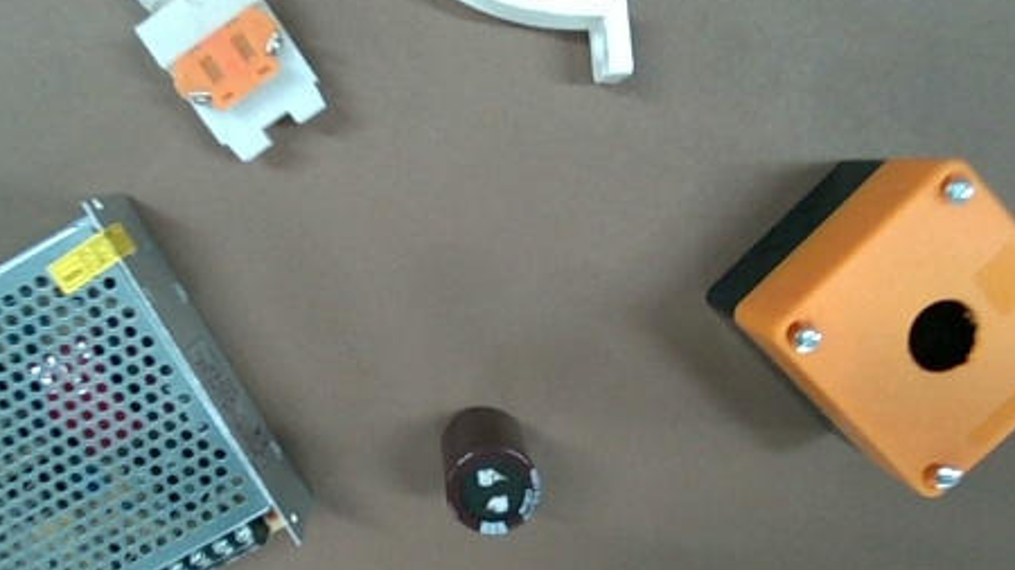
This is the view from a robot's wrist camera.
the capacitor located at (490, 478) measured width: 1 in
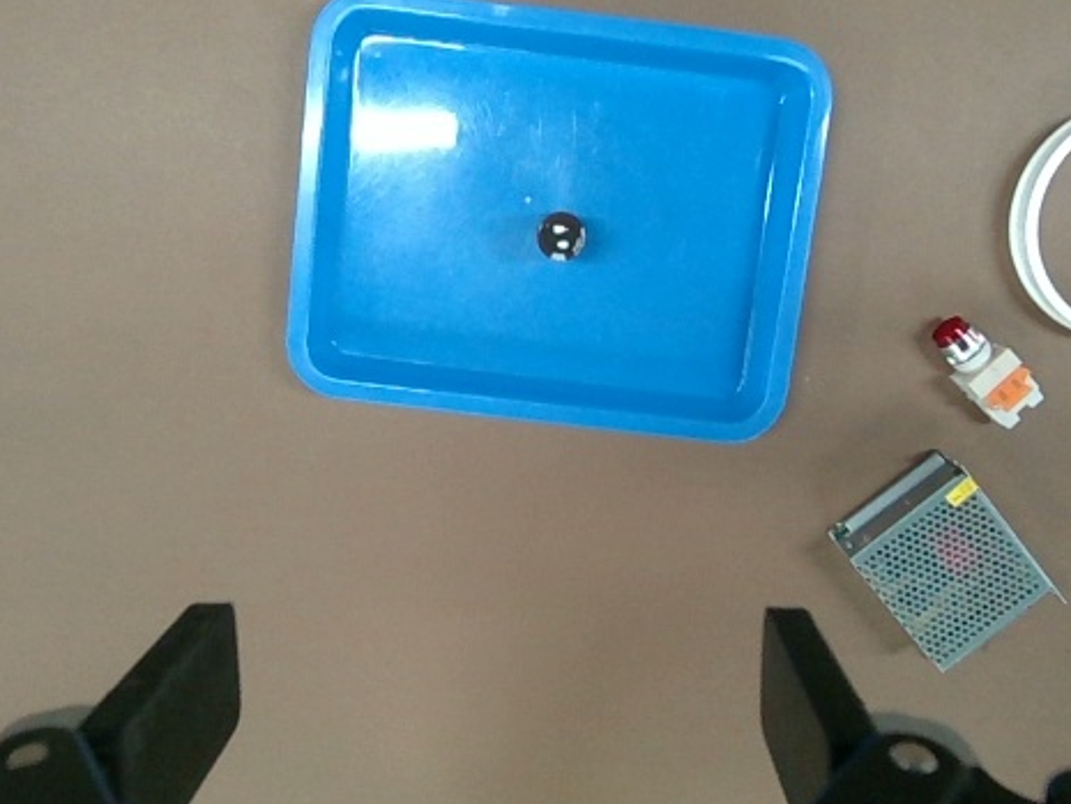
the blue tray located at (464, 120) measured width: 13 in
